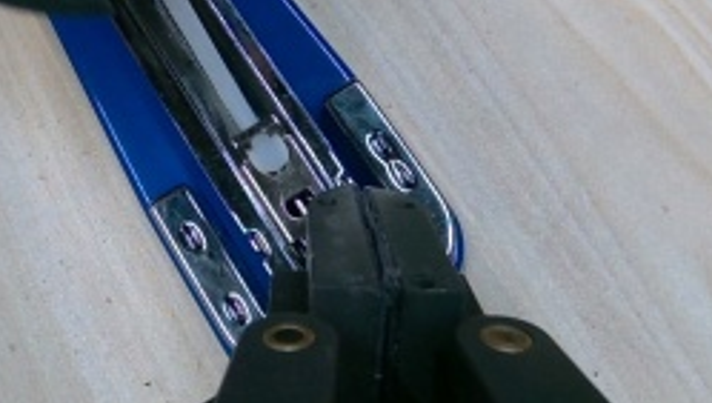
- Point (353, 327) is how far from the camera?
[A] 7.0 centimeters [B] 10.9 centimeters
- A
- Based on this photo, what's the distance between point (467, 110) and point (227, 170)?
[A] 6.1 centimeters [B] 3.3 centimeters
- A
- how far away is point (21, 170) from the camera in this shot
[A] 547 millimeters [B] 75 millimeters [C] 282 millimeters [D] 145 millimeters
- D
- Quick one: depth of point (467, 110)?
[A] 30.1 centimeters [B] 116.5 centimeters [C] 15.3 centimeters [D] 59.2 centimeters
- C
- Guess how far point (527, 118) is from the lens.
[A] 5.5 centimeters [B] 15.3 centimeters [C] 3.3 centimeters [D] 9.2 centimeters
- B
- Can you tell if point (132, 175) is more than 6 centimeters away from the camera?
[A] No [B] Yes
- B
